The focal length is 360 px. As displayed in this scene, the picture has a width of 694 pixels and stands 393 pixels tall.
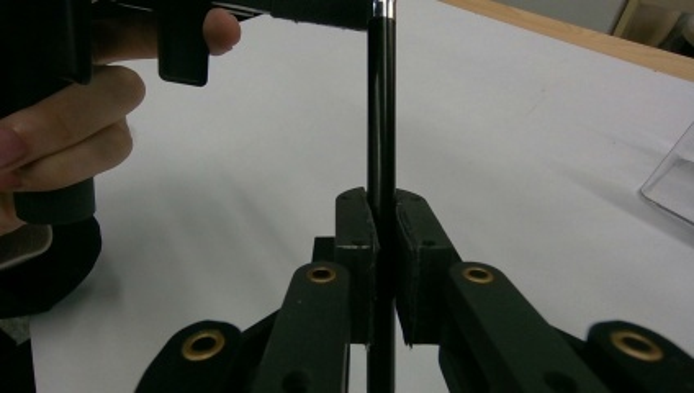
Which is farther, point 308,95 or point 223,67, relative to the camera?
point 223,67

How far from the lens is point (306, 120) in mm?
310

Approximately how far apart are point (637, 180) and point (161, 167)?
34.5 centimetres

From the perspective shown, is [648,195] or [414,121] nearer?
[648,195]

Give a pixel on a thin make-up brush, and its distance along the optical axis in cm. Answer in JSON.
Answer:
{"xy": [380, 99], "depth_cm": 8.0}

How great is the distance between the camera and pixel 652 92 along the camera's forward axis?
0.30 metres

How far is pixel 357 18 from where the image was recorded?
0.11 metres

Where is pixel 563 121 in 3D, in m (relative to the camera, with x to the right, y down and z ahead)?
(0.175, -0.059, 0.284)

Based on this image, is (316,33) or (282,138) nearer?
(282,138)

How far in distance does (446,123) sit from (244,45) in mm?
268

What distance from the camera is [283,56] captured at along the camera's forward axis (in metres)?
0.40

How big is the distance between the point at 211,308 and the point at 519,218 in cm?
19.1

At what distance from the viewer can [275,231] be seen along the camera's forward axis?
23.0 cm

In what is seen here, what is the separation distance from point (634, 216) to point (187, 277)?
0.901 feet

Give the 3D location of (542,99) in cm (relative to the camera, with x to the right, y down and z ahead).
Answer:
(17.1, -8.4, 30.7)

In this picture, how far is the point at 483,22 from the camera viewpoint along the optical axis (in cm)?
42.0

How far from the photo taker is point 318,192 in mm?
251

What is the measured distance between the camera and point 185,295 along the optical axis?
20.2 centimetres
